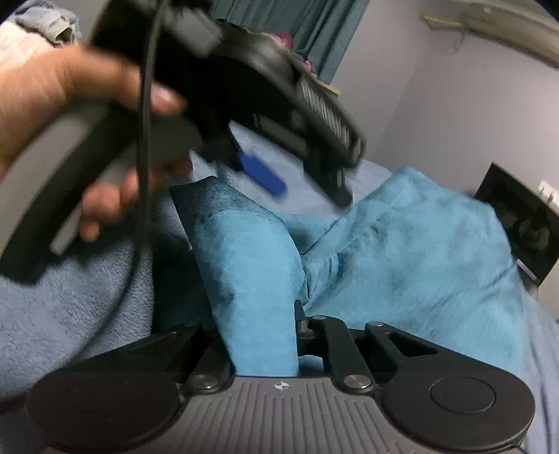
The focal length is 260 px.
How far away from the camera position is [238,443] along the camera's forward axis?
0.128 feet

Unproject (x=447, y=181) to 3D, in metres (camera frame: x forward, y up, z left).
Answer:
(1.812, 0.519, -1.361)

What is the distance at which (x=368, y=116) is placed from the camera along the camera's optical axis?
2053mm

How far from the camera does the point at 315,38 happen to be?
166.2cm

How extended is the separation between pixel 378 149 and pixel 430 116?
63.7 cm

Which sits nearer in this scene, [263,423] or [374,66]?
[263,423]

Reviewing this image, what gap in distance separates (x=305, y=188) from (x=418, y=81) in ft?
8.039

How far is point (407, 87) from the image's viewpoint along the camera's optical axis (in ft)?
6.665

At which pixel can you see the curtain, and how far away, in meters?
(296, 24), 1.559 meters

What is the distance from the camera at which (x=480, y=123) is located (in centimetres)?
152.7

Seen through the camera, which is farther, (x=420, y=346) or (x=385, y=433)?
(x=420, y=346)

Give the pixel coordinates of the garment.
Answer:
(402,251)

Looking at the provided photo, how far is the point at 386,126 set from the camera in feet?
7.288

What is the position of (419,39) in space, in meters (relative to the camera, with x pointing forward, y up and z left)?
(1.707, 2.013, -1.343)

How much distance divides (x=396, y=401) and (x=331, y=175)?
0.536ft

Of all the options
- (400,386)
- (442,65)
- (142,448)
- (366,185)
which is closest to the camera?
(142,448)

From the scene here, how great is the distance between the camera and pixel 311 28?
1.607m

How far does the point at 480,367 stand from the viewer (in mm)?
52

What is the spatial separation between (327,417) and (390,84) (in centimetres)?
258.9
